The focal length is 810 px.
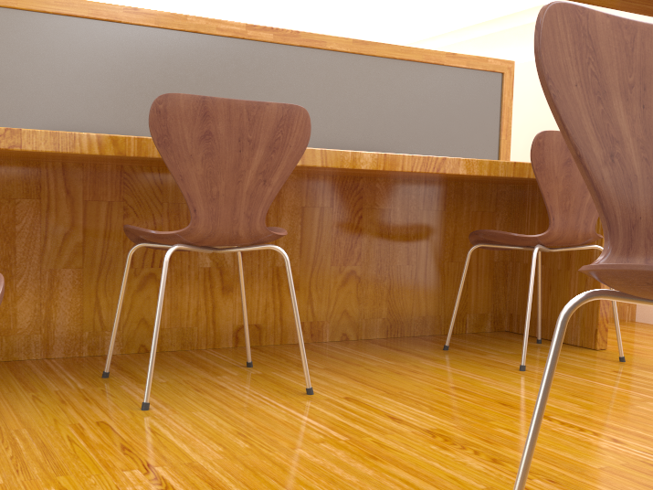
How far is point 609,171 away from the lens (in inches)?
37.8

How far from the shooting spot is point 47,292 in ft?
7.46

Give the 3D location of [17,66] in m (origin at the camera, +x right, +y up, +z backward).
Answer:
(-0.86, 0.50, -2.26)

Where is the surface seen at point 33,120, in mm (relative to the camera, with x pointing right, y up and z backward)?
(-826, 351, -2281)

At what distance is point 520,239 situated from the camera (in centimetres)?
241

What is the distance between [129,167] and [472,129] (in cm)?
132

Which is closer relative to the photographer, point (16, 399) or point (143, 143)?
point (16, 399)

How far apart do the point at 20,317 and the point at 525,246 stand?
1.54 meters

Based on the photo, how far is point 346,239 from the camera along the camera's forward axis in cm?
275

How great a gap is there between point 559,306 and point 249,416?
152 cm

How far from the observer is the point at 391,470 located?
1386 mm

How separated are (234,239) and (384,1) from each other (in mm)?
3753

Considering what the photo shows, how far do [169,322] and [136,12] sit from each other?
922 millimetres

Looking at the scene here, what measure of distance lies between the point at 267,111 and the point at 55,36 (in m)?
0.83

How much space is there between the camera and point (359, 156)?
2.23 m

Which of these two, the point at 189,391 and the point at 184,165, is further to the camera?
the point at 189,391

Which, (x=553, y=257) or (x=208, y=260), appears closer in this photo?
(x=208, y=260)

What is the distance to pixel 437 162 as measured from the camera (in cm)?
236

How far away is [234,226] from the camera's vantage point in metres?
1.86

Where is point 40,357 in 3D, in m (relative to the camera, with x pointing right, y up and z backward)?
(-0.81, -0.32, -2.27)

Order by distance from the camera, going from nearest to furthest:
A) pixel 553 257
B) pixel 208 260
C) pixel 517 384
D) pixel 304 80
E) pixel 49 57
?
pixel 517 384
pixel 49 57
pixel 208 260
pixel 304 80
pixel 553 257

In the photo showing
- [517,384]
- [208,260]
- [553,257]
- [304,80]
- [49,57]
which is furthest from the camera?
[553,257]

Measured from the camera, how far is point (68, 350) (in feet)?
7.58
